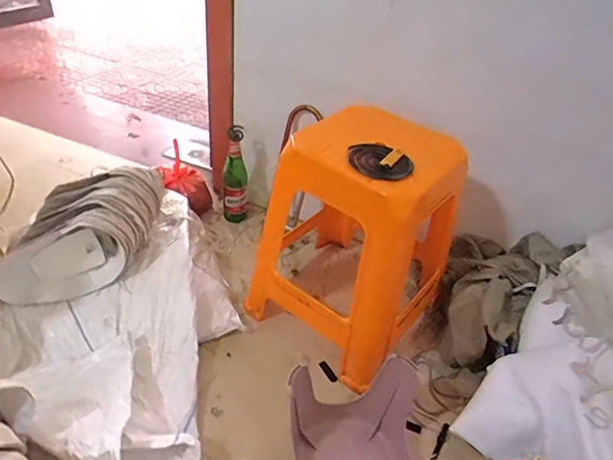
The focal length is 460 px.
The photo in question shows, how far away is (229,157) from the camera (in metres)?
1.345

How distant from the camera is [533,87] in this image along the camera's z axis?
1170 millimetres

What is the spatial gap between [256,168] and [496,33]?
2.508 feet

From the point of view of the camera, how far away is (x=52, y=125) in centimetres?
203.9

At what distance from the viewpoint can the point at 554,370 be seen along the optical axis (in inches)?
36.19

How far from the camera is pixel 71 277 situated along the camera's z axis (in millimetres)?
1053

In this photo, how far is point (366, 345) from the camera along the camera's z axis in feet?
3.327

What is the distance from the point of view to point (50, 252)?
1.035 m

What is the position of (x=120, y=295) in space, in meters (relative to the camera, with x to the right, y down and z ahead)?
(-0.425, 0.150, 1.057)

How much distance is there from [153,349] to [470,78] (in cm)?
118.5

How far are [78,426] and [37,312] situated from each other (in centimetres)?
31.6

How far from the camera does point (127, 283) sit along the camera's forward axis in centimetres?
109.0

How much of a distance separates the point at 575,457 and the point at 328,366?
50.9cm

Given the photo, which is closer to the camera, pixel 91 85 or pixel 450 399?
pixel 450 399

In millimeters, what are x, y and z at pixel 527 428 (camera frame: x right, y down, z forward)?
(428, 385, 899)

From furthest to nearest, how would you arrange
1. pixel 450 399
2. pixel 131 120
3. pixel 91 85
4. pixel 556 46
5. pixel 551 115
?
pixel 91 85 > pixel 131 120 > pixel 551 115 > pixel 450 399 > pixel 556 46

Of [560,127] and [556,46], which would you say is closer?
[556,46]

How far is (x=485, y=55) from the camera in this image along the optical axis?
1272mm

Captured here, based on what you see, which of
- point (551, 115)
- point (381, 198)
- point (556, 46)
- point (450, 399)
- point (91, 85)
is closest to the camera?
point (381, 198)

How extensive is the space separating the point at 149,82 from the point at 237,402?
6.174 ft

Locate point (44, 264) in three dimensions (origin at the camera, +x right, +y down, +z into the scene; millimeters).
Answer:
(-585, 76, 1034)

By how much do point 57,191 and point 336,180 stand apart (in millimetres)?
717

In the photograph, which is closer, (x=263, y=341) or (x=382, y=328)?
(x=382, y=328)
